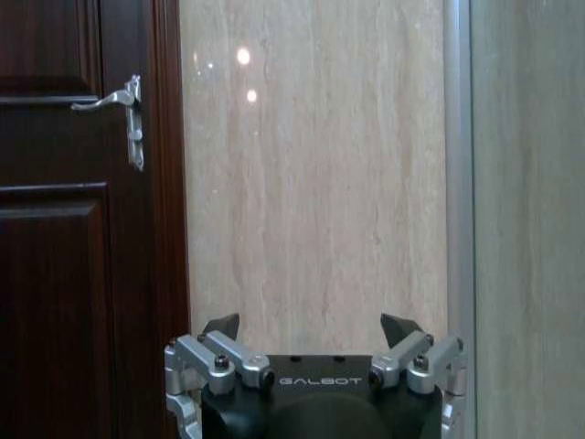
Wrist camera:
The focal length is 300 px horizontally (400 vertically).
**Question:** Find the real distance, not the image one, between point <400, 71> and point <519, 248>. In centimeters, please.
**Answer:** About 37.0 cm.

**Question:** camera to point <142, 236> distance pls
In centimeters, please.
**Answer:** It's 62.8 cm away.

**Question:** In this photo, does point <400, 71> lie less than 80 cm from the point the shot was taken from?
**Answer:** yes

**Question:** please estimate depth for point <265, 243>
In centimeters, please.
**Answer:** 55.8 cm.

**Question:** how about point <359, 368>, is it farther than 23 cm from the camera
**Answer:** no

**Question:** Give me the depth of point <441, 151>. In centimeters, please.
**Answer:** About 59.4 cm.

